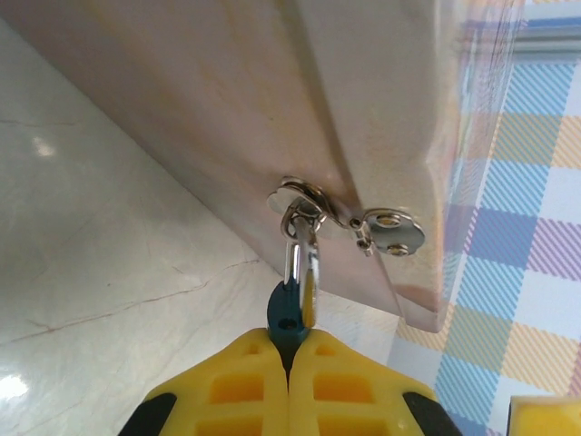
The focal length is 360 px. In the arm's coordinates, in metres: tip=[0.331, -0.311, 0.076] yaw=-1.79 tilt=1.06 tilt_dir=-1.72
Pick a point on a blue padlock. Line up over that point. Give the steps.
Blue padlock: pixel (289, 314)
Where the gripper would land: (141, 294)
Gap right in the image ≈ -0.002 m
Gap up in the image ≈ 0.015 m (measured parallel to the ground, though from here the point appears below the landing spot)
Image right, in the arm's axes = (cos(yaw), sin(yaw)) = (cos(-1.79), sin(-1.79)) = (-0.217, -0.976)
Image up, in the arm's axes = (-sin(yaw), cos(yaw)) = (0.976, -0.217)
Move = gap right * image right + gap up * image up = -0.002 * (-0.217, -0.976) + 0.015 * (0.976, -0.217) = (0.015, -0.001) m
Target = tip + move = (0.331, -0.311) + (0.015, -0.001) = (0.346, -0.312) m
Length of the move = sqrt(0.015^2 + (-0.001)^2) = 0.015 m
Lined up before the move (within 0.02 m)? 0.015 < 0.02, so yes
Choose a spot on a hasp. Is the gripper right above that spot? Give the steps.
Hasp: pixel (304, 201)
Where the gripper would land: (141, 294)
Gap right in the image ≈ 0.003 m
Gap up in the image ≈ 0.042 m
Image right, in the arm's axes = (cos(yaw), sin(yaw)) = (cos(-1.79), sin(-1.79)) = (-0.217, -0.976)
Image up, in the arm's axes = (-sin(yaw), cos(yaw)) = (0.976, -0.217)
Move = gap right * image right + gap up * image up = 0.003 * (-0.217, -0.976) + 0.042 * (0.976, -0.217) = (0.040, -0.012) m
Target = tip + move = (0.331, -0.311) + (0.040, -0.012) = (0.371, -0.323) m
Length of the move = sqrt(0.040^2 + (-0.012)^2) = 0.042 m
Lined up (within 0.02 m)? 0.042 >= 0.02, so no
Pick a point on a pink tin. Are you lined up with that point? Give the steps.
Pink tin: pixel (228, 100)
Where the gripper would land: (141, 294)
Gap right in the image ≈ -0.012 m (measured parallel to the ground, though from here the point appears right of the landing spot)
Gap up in the image ≈ 0.063 m
Image right, in the arm's axes = (cos(yaw), sin(yaw)) = (cos(-1.79), sin(-1.79)) = (-0.217, -0.976)
Image up, in the arm's axes = (-sin(yaw), cos(yaw)) = (0.976, -0.217)
Move = gap right * image right + gap up * image up = -0.012 * (-0.217, -0.976) + 0.063 * (0.976, -0.217) = (0.064, -0.002) m
Target = tip + move = (0.331, -0.311) + (0.064, -0.002) = (0.395, -0.313) m
Length of the move = sqrt(0.064^2 + (-0.002)^2) = 0.064 m
Lined up (within 0.02 m)? 0.064 >= 0.02, so no
